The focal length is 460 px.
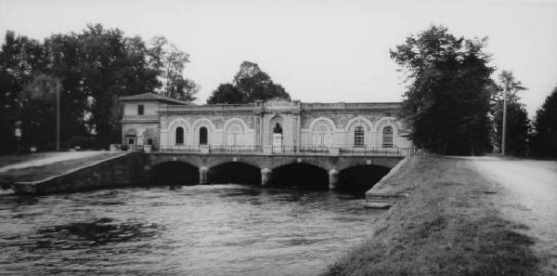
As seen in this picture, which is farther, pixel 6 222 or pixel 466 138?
pixel 466 138

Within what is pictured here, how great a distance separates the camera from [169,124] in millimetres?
51656

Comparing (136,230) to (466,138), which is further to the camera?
(466,138)

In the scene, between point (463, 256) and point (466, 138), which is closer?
point (463, 256)

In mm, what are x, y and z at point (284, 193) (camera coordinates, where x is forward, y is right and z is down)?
(33750, 446, 4116)

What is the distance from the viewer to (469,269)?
301 inches

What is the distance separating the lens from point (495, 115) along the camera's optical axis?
169ft

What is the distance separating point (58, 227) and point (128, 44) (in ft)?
163

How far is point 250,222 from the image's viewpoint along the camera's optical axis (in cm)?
2022

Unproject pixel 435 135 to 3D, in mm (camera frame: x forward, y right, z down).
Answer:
(35562, 12252, -217)

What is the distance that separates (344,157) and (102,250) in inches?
1050

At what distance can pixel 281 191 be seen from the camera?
116 ft

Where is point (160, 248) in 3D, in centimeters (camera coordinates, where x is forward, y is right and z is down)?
(1518, -393, 367)

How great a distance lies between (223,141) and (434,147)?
22.9 m

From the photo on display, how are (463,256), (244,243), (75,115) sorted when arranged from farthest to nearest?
(75,115)
(244,243)
(463,256)

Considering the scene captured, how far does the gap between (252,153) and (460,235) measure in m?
32.5

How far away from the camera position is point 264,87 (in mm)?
71250

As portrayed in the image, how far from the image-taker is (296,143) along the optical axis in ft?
157

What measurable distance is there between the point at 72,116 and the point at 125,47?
1247cm

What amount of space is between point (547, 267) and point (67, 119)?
58.1 metres

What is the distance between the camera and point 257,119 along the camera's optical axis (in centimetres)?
4862

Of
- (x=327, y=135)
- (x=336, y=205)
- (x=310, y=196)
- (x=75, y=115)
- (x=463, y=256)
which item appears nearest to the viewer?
(x=463, y=256)

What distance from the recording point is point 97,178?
3797 centimetres
